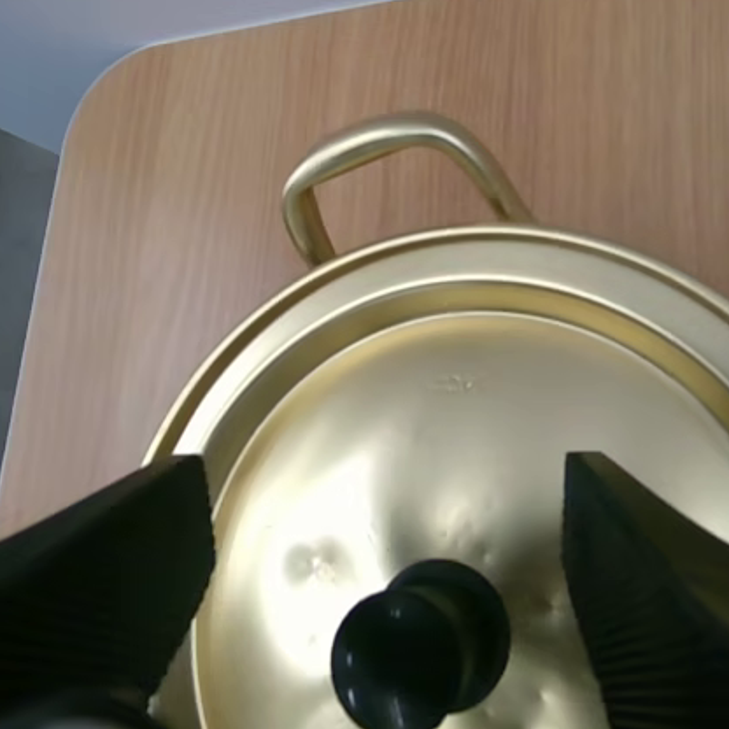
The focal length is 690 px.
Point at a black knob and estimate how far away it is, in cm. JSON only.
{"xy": [421, 652], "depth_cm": 11.1}
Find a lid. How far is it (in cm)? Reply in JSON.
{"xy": [465, 398], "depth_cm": 15.1}
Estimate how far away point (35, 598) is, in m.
0.073
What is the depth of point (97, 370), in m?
0.281
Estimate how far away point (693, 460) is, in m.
0.134
